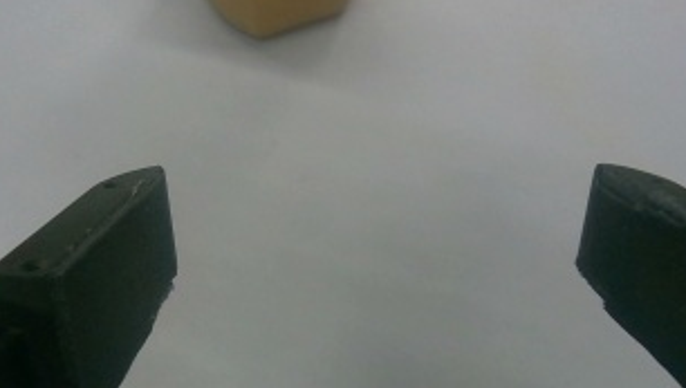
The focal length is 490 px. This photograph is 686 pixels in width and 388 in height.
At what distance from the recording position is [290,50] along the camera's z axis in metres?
0.215

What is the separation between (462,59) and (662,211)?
15.4 centimetres

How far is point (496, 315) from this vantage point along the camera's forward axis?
15.4 centimetres

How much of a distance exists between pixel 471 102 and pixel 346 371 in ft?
0.395

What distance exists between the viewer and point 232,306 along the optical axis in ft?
0.500

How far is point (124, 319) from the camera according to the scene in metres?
0.077

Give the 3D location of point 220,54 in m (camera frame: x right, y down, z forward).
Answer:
(-0.053, -0.061, 0.212)

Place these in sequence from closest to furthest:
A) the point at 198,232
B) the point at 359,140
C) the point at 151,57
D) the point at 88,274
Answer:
the point at 88,274
the point at 198,232
the point at 359,140
the point at 151,57

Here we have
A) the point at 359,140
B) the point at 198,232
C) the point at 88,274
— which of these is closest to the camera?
the point at 88,274

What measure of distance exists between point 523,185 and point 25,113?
194 mm

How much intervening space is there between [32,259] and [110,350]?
0.019 metres

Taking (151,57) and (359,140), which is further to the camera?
(151,57)

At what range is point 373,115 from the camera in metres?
0.197

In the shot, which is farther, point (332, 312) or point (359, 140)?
point (359, 140)

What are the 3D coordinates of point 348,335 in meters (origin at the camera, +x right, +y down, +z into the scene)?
(0.002, 0.043, 0.149)

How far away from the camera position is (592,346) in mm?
150

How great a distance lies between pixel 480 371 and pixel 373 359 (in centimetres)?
3.2

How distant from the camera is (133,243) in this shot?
0.080 meters

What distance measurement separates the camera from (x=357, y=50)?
8.55 inches

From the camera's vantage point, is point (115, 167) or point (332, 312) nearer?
point (332, 312)

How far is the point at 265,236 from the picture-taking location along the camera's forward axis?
0.166m

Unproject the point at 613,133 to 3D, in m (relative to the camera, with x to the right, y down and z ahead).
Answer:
(0.109, -0.024, 0.196)

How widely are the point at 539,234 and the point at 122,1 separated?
211 mm
